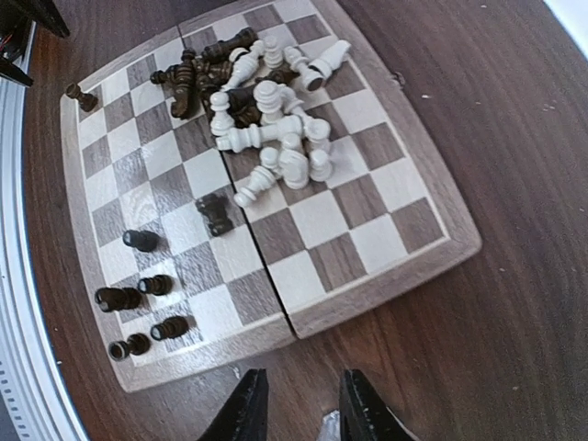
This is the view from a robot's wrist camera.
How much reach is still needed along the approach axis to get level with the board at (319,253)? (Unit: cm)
~11.0 cm.
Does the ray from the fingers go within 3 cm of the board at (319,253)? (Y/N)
Y.
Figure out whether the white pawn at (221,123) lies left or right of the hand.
Left.
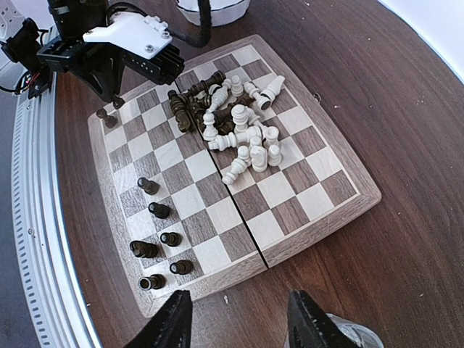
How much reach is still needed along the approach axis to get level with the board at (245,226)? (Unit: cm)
~13.6 cm.
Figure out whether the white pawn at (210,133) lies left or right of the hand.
Left.
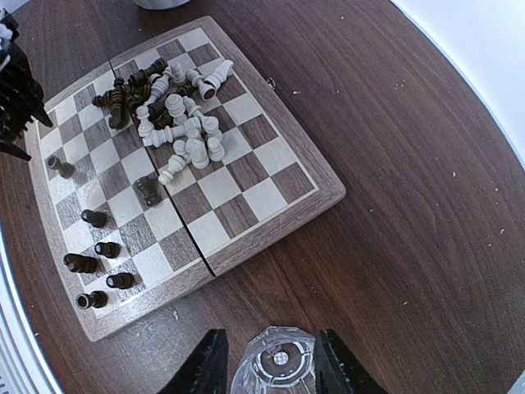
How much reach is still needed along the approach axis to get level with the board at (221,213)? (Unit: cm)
~15.3 cm.
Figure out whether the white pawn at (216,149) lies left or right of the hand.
Left.
